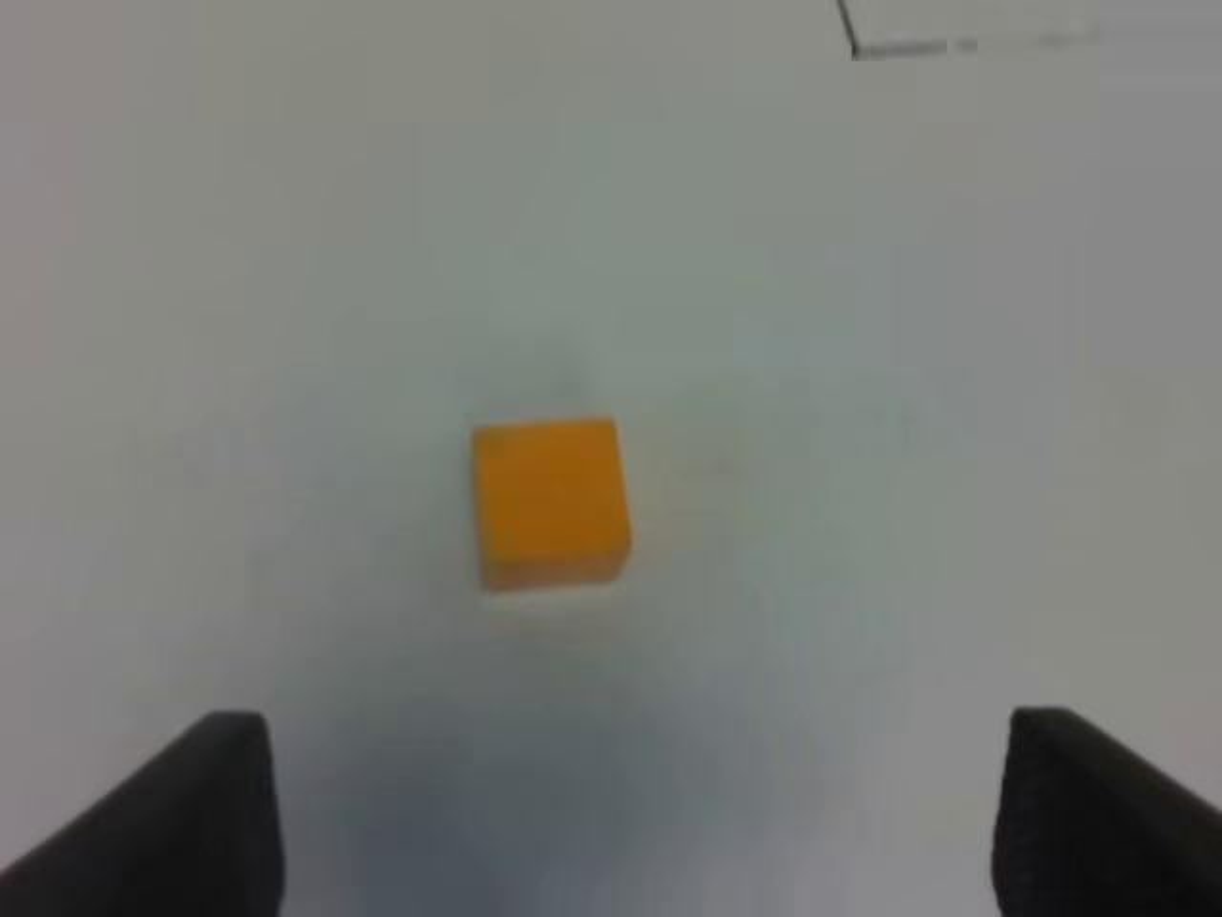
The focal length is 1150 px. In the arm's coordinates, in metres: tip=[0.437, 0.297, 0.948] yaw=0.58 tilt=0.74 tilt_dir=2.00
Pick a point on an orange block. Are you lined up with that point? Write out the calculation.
Orange block: at (548, 478)
Going straight down, the gripper lands at: (528, 818)
Offset right in the picture ~ 0.002 m
Offset up in the picture ~ 0.085 m
Picture right, in the arm's axes = (cos(yaw), sin(yaw)) = (cos(0.58), sin(0.58)) = (0.836, 0.548)
Picture up, in the arm's axes = (-sin(yaw), cos(yaw)) = (-0.548, 0.836)
Move = offset right * picture right + offset up * picture up = 0.002 * (0.836, 0.548) + 0.085 * (-0.548, 0.836) = (-0.045, 0.072) m
Goal = tip + move = (0.437, 0.297) + (-0.045, 0.072) = (0.392, 0.369) m
Length of the move = sqrt((-0.045)**2 + 0.072**2) = 0.085 m
Lined up (within 0.02 m)? 0.085 >= 0.02, so no
